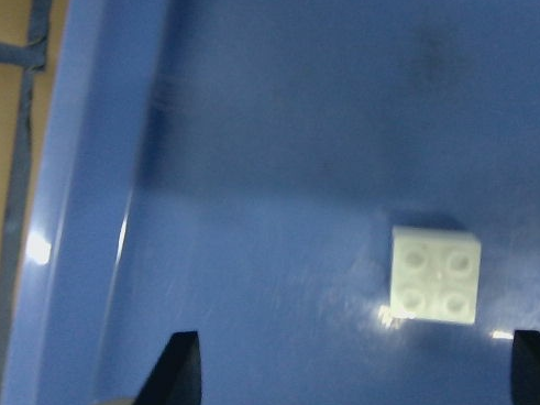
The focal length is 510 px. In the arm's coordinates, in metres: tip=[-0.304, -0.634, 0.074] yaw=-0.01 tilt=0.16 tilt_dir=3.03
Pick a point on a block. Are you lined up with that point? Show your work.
Block: pixel (433, 262)
Going straight down, the gripper lands at: (371, 262)
Error right in the picture ~ 0.027 m
Error up in the picture ~ 0.007 m
Picture right, in the arm's axes = (cos(yaw), sin(yaw)) = (cos(-0.01), sin(-0.01)) = (1.000, -0.010)
Picture up, in the arm's axes = (-sin(yaw), cos(yaw)) = (0.010, 1.000)
Move = error right * picture right + error up * picture up = 0.027 * (1.000, -0.010) + 0.007 * (0.010, 1.000) = (0.027, 0.007) m
Goal = tip + move = (-0.304, -0.634) + (0.027, 0.007) = (-0.277, -0.627) m
Length of the move = sqrt(0.027**2 + 0.007**2) = 0.028 m
Lined up (within 0.02 m)? 0.028 >= 0.02, so no
